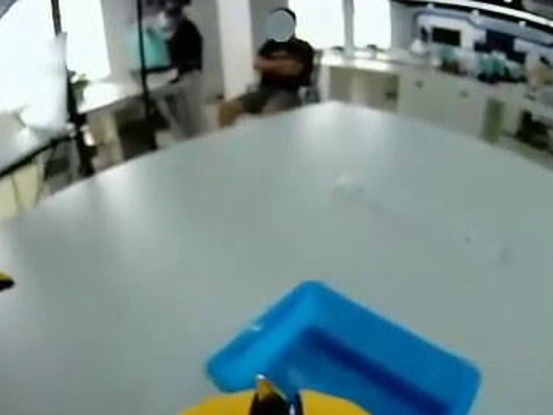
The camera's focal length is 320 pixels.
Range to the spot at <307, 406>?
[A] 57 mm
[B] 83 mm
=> [B] 83 mm
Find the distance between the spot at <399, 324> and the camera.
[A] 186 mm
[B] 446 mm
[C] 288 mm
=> [C] 288 mm
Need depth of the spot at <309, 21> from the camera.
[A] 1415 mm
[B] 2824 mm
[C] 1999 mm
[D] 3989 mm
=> [D] 3989 mm
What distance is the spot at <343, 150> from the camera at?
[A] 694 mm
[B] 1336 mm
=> [A] 694 mm
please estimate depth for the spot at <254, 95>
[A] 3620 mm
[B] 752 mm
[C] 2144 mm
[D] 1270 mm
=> [C] 2144 mm
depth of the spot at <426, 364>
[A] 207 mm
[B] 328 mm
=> [A] 207 mm
